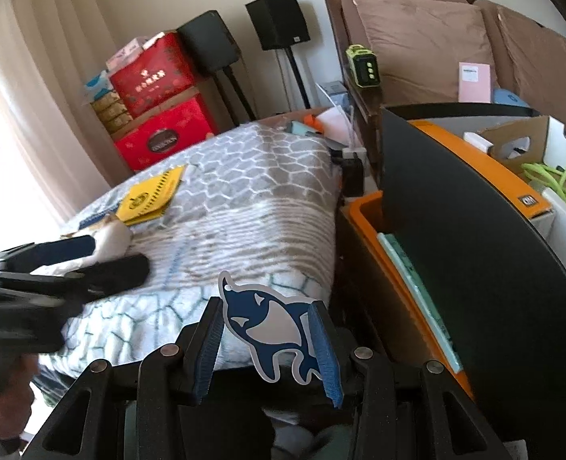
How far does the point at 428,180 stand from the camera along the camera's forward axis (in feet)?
0.458

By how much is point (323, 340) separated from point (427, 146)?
126mm

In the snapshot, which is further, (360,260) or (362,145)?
(362,145)

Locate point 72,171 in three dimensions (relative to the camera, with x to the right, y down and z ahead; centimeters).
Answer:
(-63.6, -18.8, 53.4)

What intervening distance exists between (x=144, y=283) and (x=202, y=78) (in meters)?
0.787

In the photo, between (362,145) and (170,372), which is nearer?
(170,372)

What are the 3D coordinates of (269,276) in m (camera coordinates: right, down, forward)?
(-0.009, 0.032, 0.168)

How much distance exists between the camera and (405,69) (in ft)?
1.890

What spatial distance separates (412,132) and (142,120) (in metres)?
0.811

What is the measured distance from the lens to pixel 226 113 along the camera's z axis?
34.95 inches

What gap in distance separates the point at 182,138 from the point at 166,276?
0.612 meters

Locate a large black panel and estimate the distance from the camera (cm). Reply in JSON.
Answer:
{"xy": [473, 254], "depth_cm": 10.7}

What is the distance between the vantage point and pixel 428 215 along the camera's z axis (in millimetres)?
150

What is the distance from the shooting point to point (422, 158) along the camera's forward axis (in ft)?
0.454

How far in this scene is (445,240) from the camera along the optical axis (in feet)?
0.444

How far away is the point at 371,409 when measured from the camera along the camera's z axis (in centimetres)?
4.9

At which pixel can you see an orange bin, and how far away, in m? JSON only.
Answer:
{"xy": [368, 230], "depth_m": 0.244}

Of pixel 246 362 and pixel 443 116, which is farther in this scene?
pixel 443 116

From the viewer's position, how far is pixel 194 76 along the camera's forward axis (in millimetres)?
652
